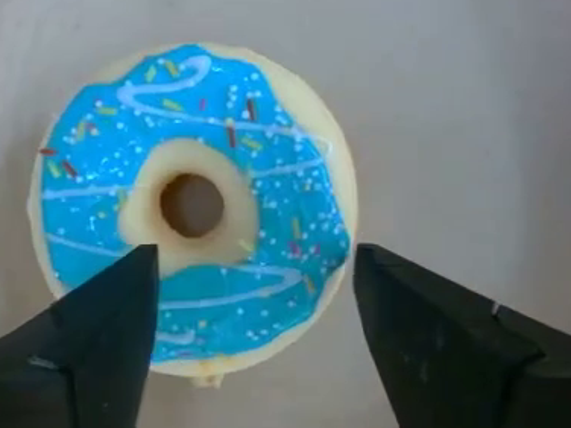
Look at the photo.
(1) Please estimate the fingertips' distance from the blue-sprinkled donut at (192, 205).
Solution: around 2.9 cm
